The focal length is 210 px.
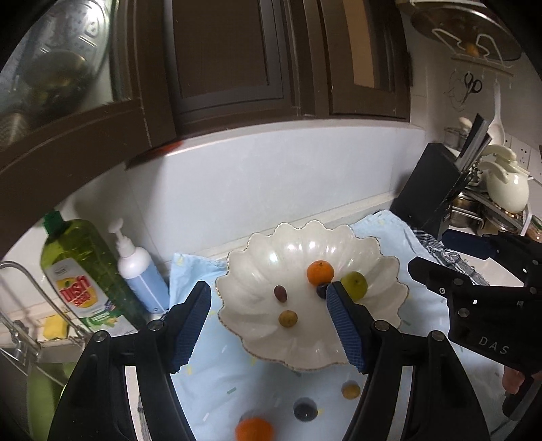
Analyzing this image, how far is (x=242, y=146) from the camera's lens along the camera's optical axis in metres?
0.309

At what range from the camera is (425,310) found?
10.41 inches

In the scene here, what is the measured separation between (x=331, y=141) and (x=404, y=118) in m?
0.388

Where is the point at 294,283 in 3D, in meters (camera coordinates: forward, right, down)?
(0.357, 0.047, 0.093)

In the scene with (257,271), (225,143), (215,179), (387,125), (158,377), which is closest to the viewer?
(158,377)

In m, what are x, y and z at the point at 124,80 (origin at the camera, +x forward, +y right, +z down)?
(0.160, -0.179, -0.187)

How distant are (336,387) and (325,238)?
267mm

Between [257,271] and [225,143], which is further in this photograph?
[257,271]

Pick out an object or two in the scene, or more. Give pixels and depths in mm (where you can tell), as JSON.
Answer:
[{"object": "pale blue cloth", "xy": [217, 373], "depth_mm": 234}, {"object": "small tan fruit", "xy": [288, 319], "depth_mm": 280}, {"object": "dark berry", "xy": [305, 409]}, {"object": "yellowish fruit", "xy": [351, 390], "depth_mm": 184}, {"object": "white pump bottle", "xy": [140, 271], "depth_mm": 264}, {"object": "green dish-soap bottle", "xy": [79, 271]}]

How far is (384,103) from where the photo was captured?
0.439 metres

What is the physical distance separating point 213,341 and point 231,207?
0.225 m

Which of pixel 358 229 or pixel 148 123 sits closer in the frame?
pixel 148 123

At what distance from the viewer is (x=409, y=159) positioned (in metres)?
0.491

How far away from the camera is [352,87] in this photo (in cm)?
38.2

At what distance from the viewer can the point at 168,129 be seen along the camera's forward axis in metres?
0.251

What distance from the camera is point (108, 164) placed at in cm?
16.5

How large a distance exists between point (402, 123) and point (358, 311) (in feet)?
2.080

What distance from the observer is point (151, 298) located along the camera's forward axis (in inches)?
11.45
